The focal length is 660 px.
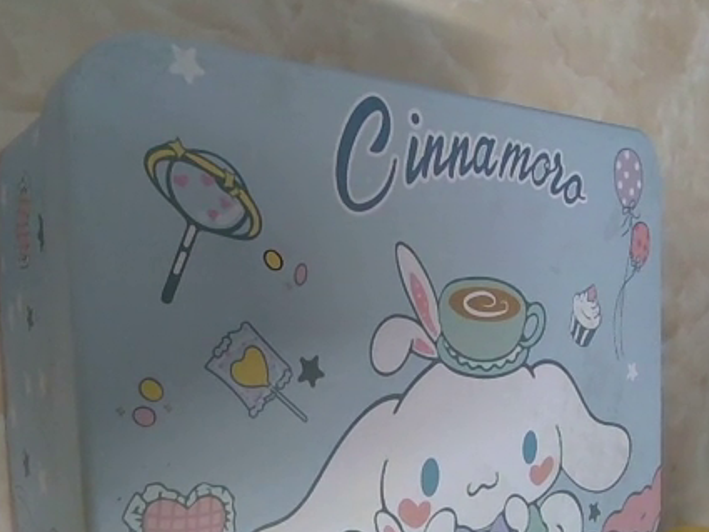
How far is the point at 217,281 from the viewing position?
0.108 metres

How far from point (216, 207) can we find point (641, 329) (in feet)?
0.460

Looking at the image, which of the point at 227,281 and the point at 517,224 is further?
the point at 517,224

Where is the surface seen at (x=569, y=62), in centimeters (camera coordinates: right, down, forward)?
(9.7, -9.1, 30.7)

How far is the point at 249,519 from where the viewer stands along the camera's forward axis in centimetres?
11.1

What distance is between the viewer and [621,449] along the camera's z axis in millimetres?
187

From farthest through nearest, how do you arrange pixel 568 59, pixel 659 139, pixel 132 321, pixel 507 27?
1. pixel 659 139
2. pixel 568 59
3. pixel 507 27
4. pixel 132 321

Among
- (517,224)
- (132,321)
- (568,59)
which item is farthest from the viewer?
(568,59)

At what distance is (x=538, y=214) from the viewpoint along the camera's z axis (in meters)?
0.163

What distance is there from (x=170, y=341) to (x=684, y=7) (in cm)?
38.0

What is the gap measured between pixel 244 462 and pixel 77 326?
0.037 meters

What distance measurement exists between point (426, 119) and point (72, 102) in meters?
0.072

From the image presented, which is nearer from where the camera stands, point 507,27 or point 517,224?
point 517,224

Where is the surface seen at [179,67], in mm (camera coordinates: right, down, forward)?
(-28, -31, 106)

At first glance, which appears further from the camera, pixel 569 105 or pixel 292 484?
pixel 569 105

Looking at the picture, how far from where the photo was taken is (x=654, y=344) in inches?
7.86

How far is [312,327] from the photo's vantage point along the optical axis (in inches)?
4.73

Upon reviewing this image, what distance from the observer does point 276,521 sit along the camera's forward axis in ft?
0.374

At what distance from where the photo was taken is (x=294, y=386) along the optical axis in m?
0.117

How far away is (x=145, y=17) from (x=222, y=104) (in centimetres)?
8.9

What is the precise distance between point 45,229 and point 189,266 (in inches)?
1.01

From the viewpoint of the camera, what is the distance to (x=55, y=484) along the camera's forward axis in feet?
0.361

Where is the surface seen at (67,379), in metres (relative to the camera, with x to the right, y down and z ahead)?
(-0.044, 0.018, 0.098)
